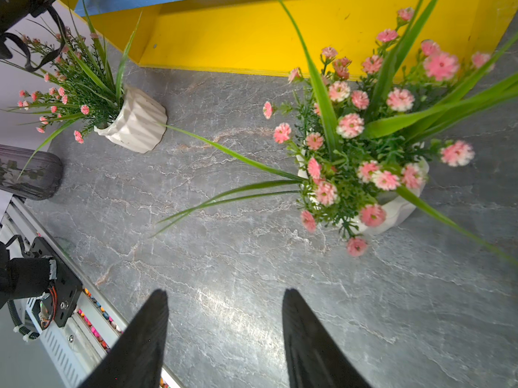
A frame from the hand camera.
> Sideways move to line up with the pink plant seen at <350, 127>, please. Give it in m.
My estimate is 0.06 metres to the right.
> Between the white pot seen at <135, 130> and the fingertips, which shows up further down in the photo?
The fingertips are further down in the photo.
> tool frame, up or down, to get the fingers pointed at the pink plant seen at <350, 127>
Go up.
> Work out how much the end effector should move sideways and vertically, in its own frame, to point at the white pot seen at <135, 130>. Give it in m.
It's 0.13 metres to the left and 0.04 metres down in the gripper's frame.
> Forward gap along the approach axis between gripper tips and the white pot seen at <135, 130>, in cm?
29 centimetres from the fingertips.
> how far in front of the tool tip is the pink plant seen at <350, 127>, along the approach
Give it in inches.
Approx. 2 inches.
